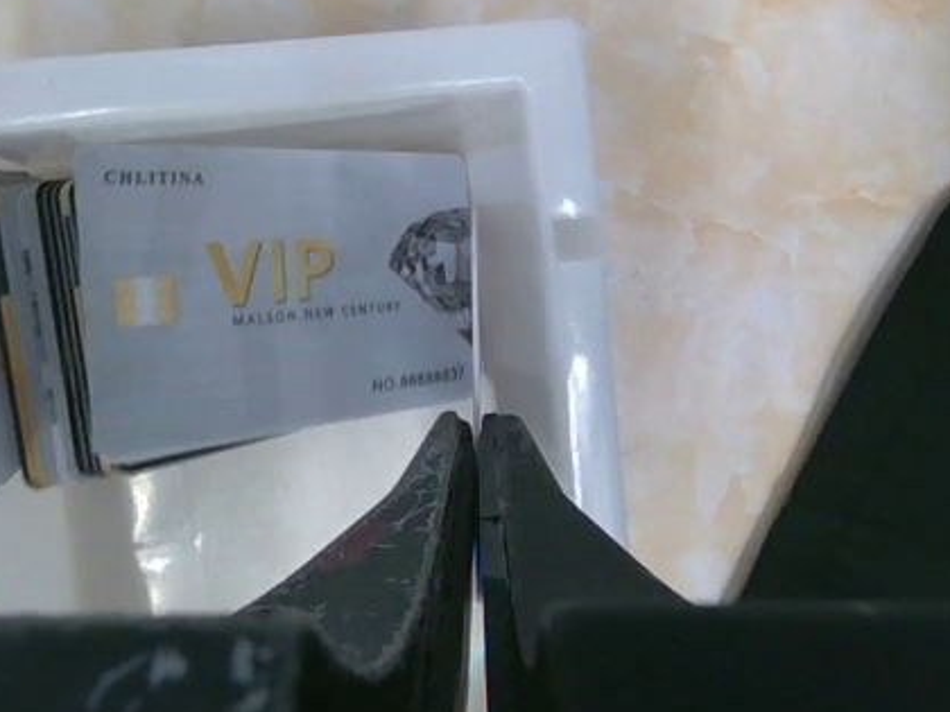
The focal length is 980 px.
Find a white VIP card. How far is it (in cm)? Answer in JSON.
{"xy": [272, 265], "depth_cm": 16.6}
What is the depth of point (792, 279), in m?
0.251
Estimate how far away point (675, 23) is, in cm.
23.9
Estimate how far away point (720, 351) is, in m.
0.248
